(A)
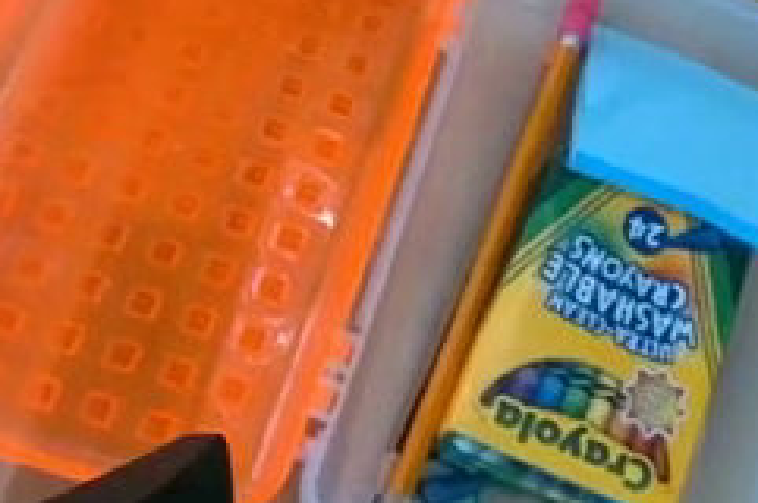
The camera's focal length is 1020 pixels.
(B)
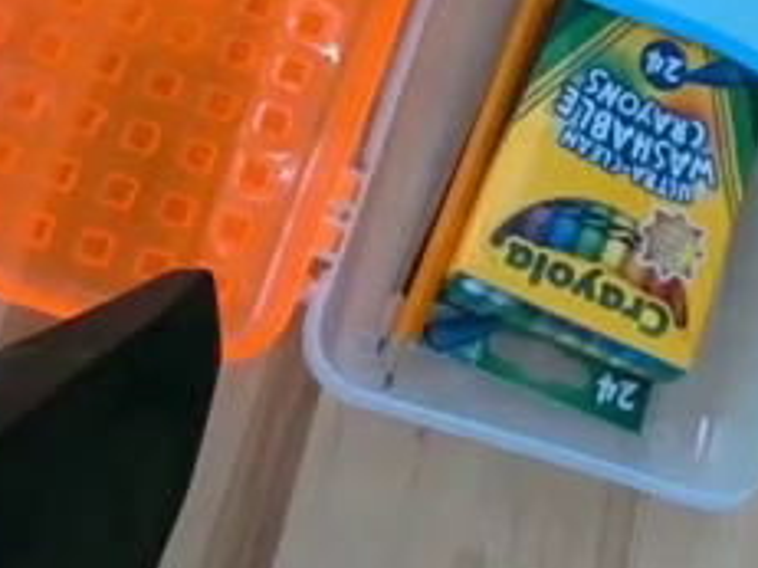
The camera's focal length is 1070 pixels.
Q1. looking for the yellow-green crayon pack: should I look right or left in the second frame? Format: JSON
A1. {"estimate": "right"}

